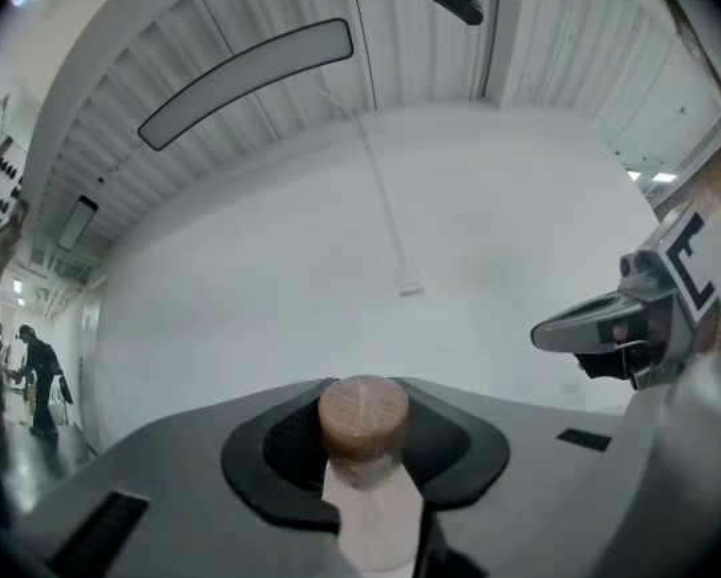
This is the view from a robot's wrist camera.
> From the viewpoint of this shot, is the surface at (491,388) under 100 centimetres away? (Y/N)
Y
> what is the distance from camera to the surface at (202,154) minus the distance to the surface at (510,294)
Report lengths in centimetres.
45.3 centimetres
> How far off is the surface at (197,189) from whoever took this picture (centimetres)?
124.7 centimetres
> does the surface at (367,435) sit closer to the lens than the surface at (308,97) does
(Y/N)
Y
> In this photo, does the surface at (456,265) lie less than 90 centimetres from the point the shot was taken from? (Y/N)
Y
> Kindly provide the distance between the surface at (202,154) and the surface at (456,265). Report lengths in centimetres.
186.3 centimetres
